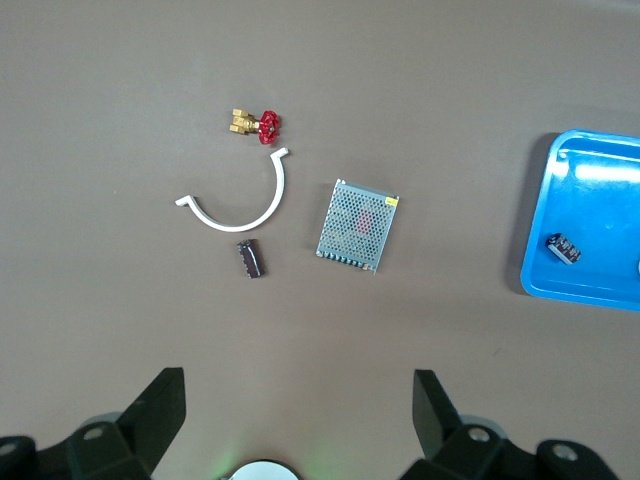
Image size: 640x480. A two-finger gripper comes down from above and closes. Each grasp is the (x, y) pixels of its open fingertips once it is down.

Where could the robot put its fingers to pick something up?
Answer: [[256, 128], [284, 130]]

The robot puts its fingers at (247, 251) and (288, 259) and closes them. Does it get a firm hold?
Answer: No

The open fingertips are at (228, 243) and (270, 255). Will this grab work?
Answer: Yes

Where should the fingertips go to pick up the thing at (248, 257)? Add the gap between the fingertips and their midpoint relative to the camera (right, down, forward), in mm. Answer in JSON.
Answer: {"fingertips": [[240, 262], [264, 253]], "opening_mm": 44, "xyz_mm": [-119, 23, 650]}

